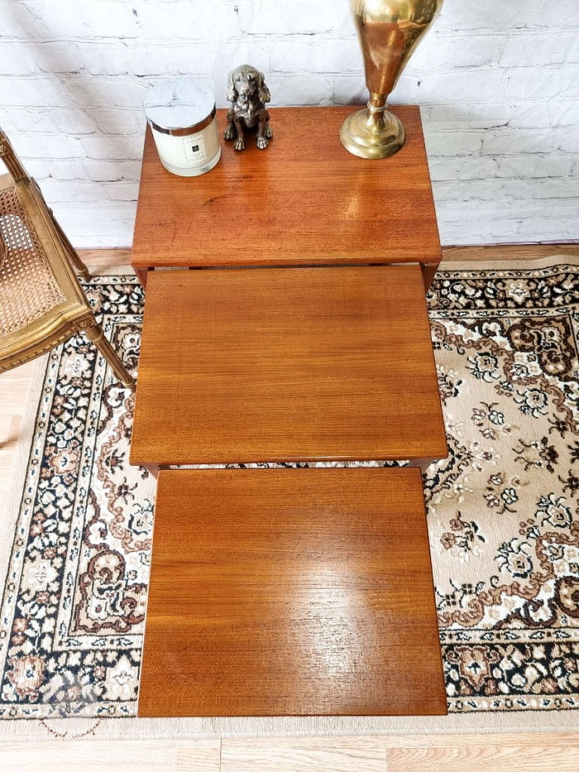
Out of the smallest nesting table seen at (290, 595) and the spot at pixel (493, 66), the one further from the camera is the spot at pixel (493, 66).
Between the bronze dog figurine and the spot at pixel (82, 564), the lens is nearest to the bronze dog figurine.
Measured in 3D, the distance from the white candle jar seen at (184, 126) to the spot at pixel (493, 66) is 1.8 ft.
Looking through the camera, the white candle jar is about 3.9 ft away.
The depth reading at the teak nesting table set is 3.9 ft.
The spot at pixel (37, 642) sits 4.7 ft from the camera.
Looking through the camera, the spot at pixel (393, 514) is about 3.8 ft away.
